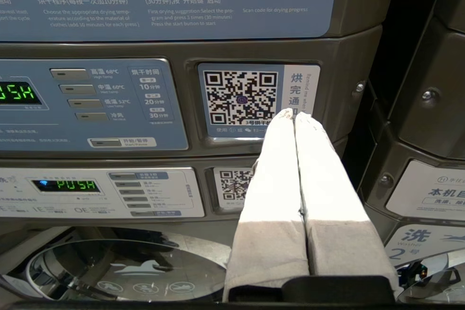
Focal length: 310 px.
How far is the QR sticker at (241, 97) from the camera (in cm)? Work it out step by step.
Actual span ≈ 6.0 cm
Opposite edges: (206, 97), (276, 97)
Apparent span = 276 − 206 = 70 px
Depth = focal length × actual span / apparent span = 310 × 6.0 / 70 = 26.6 cm
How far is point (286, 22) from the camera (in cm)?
21.9
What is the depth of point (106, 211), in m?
0.391
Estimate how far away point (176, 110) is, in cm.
27.2
